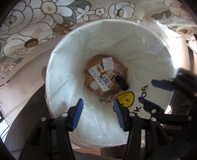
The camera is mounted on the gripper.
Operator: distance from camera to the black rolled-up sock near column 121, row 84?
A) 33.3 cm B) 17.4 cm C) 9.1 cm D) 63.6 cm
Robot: A
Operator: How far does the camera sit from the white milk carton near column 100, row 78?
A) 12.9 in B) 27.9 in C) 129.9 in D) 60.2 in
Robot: A
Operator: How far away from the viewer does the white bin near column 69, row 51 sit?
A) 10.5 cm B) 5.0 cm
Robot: A
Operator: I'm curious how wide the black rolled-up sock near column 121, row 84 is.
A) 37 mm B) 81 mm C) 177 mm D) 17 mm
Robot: A
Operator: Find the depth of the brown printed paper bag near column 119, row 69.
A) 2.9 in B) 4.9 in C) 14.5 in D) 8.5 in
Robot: C
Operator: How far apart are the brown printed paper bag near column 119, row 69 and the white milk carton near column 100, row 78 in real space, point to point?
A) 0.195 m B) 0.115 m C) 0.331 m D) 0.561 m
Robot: B
